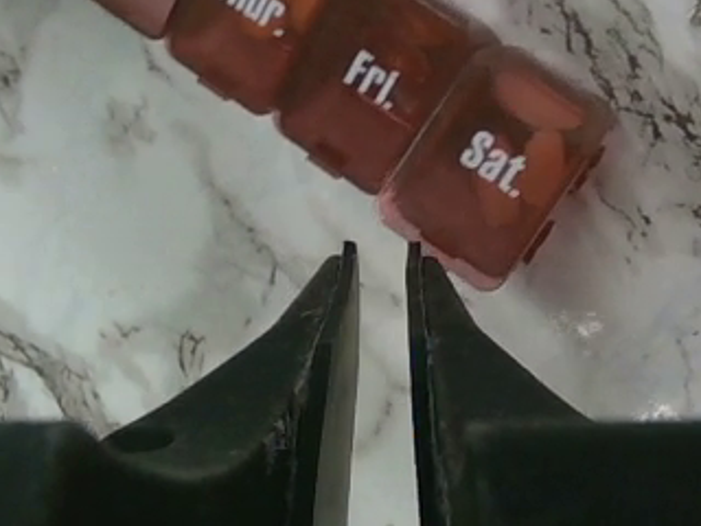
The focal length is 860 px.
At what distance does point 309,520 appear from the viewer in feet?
0.290

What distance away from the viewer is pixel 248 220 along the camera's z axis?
0.213m

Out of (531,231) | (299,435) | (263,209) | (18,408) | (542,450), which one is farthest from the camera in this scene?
(18,408)

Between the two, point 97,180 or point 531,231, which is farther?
point 97,180

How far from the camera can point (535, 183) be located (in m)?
0.152

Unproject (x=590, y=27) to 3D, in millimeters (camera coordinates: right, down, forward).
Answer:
(48, -47, 165)

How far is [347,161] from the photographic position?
6.60 inches

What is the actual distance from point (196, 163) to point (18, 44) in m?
0.061

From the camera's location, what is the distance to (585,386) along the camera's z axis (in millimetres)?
187

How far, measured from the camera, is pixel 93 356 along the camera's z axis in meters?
0.247

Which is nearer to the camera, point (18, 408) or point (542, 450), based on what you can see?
point (542, 450)

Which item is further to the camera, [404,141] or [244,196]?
[244,196]

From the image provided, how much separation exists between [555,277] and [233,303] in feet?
0.272

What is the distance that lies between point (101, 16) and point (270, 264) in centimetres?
7.5

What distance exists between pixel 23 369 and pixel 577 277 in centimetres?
16.5

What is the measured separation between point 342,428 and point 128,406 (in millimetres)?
137

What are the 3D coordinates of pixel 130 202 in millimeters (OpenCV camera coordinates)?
(-57, -16, 227)

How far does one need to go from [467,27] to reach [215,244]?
0.092 m

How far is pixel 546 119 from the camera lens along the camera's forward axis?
14.9 centimetres

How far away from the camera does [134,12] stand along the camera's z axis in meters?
0.176

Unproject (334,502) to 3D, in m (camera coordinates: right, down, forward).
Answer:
(-0.002, 0.030, 0.114)

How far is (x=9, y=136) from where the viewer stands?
0.783 ft

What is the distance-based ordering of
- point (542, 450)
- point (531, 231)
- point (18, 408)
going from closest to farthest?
point (542, 450), point (531, 231), point (18, 408)
